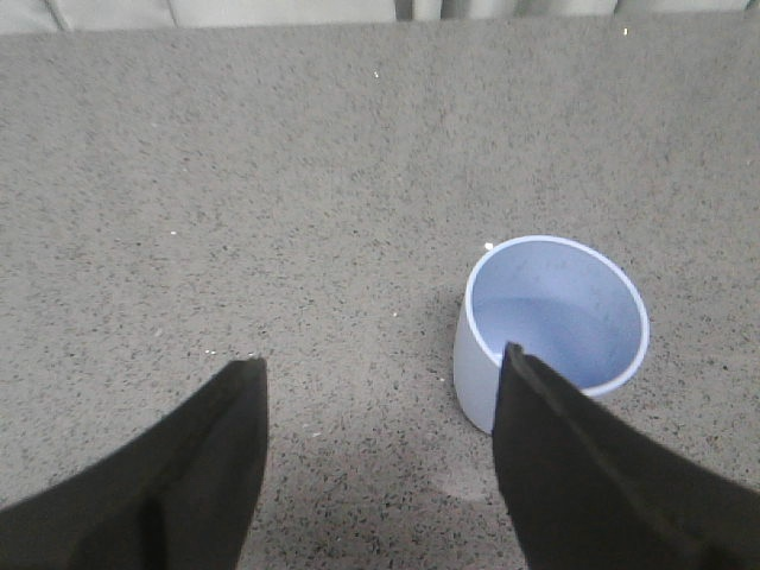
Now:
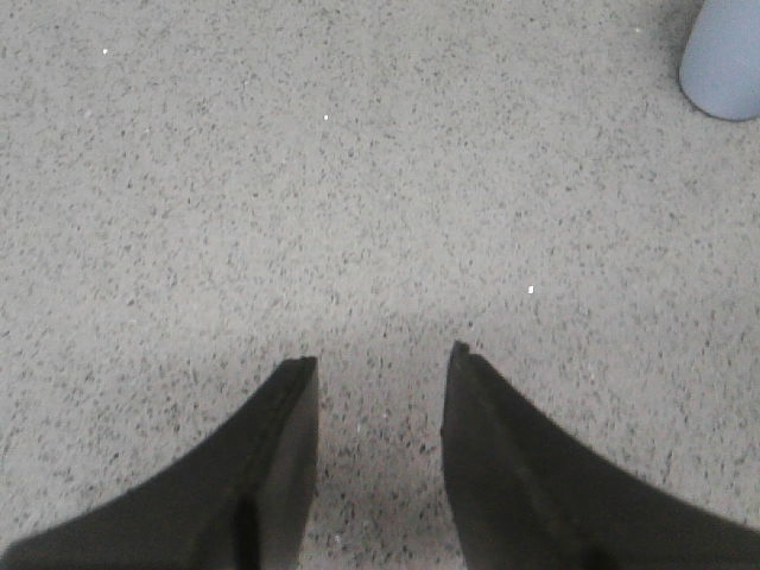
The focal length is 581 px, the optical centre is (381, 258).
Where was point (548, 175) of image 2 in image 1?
hidden
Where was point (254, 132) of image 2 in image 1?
[309, 360]
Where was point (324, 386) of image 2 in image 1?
out of view
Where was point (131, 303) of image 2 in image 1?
hidden
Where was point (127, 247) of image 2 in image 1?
hidden
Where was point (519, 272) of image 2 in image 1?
hidden
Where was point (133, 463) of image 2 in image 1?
out of view
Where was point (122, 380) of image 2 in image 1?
out of view
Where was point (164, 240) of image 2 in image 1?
hidden
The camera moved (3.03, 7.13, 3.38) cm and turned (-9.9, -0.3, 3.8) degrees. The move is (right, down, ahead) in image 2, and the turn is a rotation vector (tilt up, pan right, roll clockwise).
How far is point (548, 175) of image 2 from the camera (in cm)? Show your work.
In image 1: hidden, so can't triangulate
Estimated depth ≈ 31.0 cm
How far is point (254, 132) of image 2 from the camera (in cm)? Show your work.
In image 1: (309, 360)
Lens distortion: small
Without the rotation = (309, 360) rotated by (9.9, 0.3, -3.8) degrees = (317, 263)
Shift in y = 263 − 132 = 131 px
Pixels from centre = 263 − 258 = 5 px
Depth = (focal length × move down − pixels from centre × move ahead) ÷ shift = (581 × 7.13 − 5 × 3.38) ÷ 131 = (4142.53 − 16.9) ÷ 131 = 4125.63 ÷ 131 = 31.5 cm
